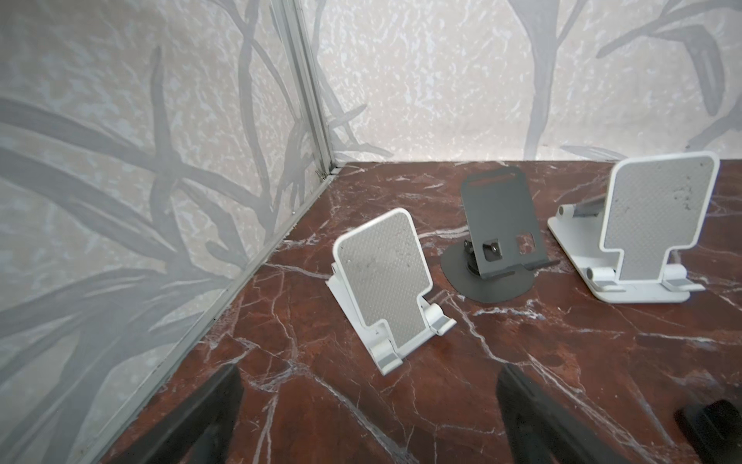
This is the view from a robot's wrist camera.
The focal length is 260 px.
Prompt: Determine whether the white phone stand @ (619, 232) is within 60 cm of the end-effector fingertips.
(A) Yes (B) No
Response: A

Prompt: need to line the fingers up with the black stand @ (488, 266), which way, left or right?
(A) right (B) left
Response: A

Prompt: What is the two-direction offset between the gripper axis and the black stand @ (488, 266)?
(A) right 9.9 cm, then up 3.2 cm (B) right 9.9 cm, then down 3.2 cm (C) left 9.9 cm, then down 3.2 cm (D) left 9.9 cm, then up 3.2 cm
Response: B

